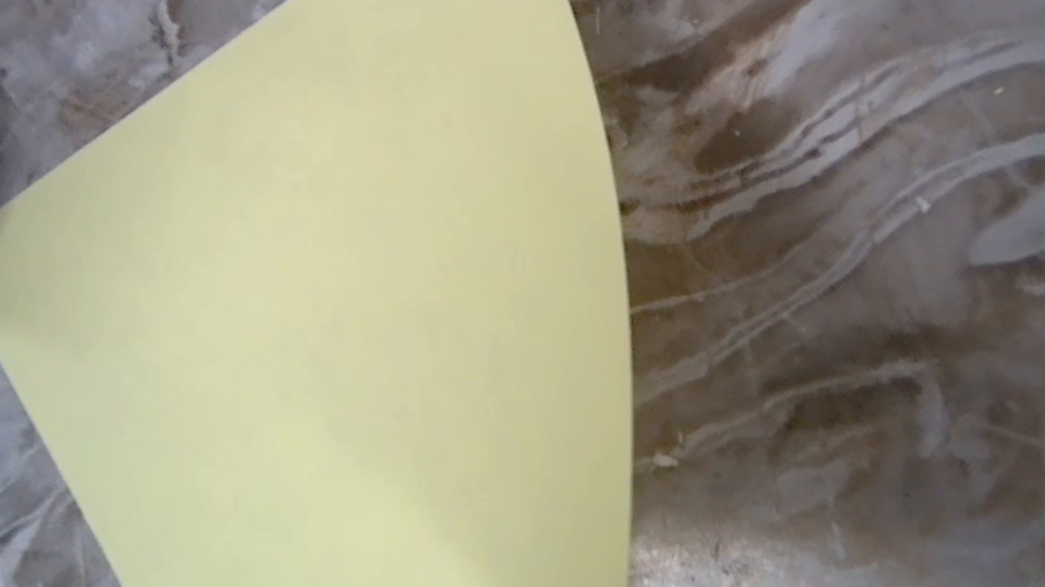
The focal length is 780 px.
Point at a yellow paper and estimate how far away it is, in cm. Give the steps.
Position in the image: (298, 300)
Edge pixels: (94, 532), (621, 255)
Size in pixels = √((621 - 94)² + (532 - 255)²) = 595 px
Actual size ≈ 12.5 cm
Distance = focal length × actual size / size in pixels = 780 × 12.5 / 595 = 16.4 cm
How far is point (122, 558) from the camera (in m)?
0.16
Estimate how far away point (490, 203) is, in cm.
14.6
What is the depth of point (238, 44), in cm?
15.4
